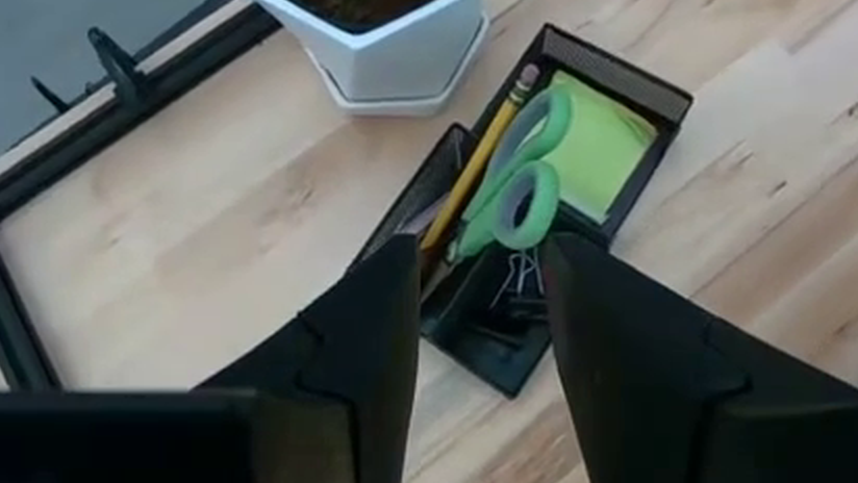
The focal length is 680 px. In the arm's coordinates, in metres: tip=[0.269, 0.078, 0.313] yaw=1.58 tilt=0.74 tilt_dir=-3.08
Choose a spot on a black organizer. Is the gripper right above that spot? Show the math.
Black organizer: at (500, 361)
Spot straight below the gripper: (472, 382)
Gap right in the image ≈ 0.017 m
Gap up in the image ≈ 0.012 m
Image right, in the arm's axes = (cos(yaw), sin(yaw)) = (cos(1.58), sin(1.58)) = (-0.009, 1.000)
Image up, in the arm's axes = (-sin(yaw), cos(yaw)) = (-1.000, -0.009)
Move = gap right × image right + gap up × image up = 0.017 × (-0.009, 1.000) + 0.012 × (-1.000, -0.009) = (-0.012, 0.017) m
Target = tip + move = (0.269, 0.078) + (-0.012, 0.017) = (0.257, 0.095) m
Distance to move = √((-0.012)² + 0.017²) = 0.021 m
Lined up (within 0.02 m)? 0.021 ≥ 0.02, so no
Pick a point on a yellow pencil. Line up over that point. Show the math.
Yellow pencil: at (442, 223)
Spot straight below the gripper: (472, 382)
Gap right in the image ≈ -0.014 m
Gap up in the image ≈ 0.077 m
Image right, in the arm's axes = (cos(yaw), sin(yaw)) = (cos(1.58), sin(1.58)) = (-0.009, 1.000)
Image up, in the arm's axes = (-sin(yaw), cos(yaw)) = (-1.000, -0.009)
Move = gap right × image right + gap up × image up = -0.014 × (-0.009, 1.000) + 0.077 × (-1.000, -0.009) = (-0.077, -0.015) m
Target = tip + move = (0.269, 0.078) + (-0.077, -0.015) = (0.192, 0.063) m
Distance to move = √((-0.077)² + (-0.015)²) = 0.078 m
Lined up to begin with (within 0.02 m)? 0.078 ≥ 0.02, so no
